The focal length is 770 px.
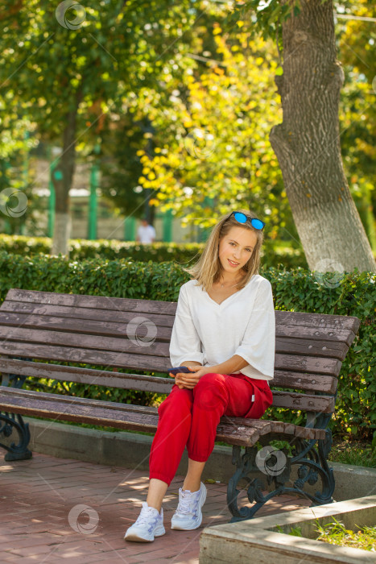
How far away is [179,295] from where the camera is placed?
4246 millimetres

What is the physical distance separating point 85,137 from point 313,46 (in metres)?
11.3

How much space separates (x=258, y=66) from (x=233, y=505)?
12273 millimetres

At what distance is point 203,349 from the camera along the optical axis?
4148 mm

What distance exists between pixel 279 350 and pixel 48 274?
2792 mm

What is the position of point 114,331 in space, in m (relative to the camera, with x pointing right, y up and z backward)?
(-0.48, -0.32, -5.01)

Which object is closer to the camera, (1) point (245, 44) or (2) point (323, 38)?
(2) point (323, 38)

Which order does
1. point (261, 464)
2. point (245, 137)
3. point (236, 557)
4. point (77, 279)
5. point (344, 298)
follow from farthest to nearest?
point (245, 137) > point (77, 279) > point (344, 298) > point (261, 464) > point (236, 557)

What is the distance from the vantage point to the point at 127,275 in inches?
233

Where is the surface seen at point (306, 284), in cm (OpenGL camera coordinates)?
(76, -2, -493)

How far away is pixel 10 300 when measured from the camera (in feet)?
18.6

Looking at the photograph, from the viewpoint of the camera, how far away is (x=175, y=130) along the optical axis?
1516 cm

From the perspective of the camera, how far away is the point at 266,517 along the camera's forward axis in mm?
3188

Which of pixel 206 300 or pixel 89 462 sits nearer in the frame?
pixel 206 300

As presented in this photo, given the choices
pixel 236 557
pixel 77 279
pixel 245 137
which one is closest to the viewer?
pixel 236 557

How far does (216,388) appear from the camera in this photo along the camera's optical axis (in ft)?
12.0

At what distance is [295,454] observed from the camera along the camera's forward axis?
3984 mm

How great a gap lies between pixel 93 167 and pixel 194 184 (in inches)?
704

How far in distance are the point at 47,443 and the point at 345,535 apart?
273cm

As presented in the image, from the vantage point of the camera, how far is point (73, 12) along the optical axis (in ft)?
39.8

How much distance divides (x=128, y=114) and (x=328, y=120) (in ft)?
53.8

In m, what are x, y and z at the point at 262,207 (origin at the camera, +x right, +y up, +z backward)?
(1.19, 1.19, -12.35)

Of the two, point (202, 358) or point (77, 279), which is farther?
point (77, 279)
